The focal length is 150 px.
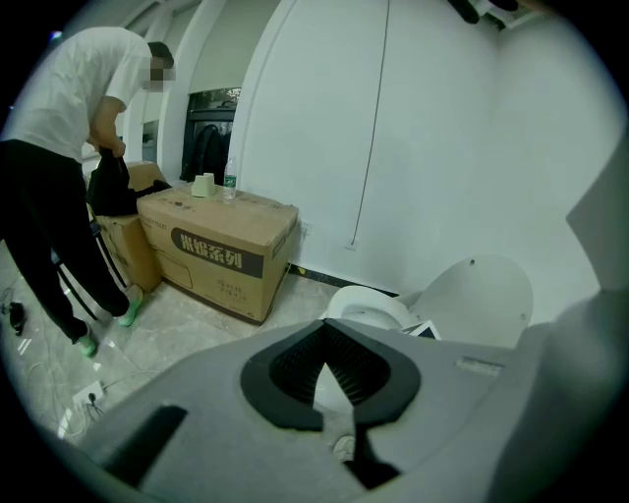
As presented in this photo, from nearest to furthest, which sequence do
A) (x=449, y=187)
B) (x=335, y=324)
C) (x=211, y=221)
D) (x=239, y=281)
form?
(x=335, y=324)
(x=211, y=221)
(x=239, y=281)
(x=449, y=187)

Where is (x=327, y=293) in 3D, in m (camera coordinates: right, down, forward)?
(0.071, 0.328, 1.113)

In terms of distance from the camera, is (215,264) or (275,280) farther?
(275,280)

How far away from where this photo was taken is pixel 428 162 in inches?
26.70

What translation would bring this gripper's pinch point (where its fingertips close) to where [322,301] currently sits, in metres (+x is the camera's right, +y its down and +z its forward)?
(0.023, 0.312, 0.930)

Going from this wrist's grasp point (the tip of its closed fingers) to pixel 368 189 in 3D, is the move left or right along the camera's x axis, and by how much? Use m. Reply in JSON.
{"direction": "right", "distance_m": 0.285}

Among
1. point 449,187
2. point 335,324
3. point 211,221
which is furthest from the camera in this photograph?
point 449,187

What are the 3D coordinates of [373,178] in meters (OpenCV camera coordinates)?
(0.322, -0.421, 0.786)

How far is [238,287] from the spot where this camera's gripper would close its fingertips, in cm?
60.1

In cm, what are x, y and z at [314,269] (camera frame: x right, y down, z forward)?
(-3.5, 14.9, 115.0)

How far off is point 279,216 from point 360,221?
0.519m

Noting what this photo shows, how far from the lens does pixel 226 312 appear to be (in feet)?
2.388

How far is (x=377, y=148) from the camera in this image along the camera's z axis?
70.0 cm

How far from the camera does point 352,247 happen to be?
1027 mm

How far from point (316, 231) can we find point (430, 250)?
84.8 cm

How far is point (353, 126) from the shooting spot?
659 millimetres

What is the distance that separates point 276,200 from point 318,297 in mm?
724

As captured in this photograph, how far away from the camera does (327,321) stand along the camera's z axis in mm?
104

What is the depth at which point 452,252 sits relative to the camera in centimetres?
91.9

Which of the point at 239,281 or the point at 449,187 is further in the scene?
the point at 449,187

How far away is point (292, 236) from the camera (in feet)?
2.830

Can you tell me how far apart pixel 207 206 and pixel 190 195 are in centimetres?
22.3

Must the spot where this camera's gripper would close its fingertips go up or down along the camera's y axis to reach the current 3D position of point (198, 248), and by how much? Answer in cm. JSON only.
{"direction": "up", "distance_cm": 6.3}

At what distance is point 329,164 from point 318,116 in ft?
0.929

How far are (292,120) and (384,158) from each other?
1.864ft

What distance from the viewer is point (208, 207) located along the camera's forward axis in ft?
1.898

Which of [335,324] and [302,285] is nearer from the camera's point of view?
[335,324]
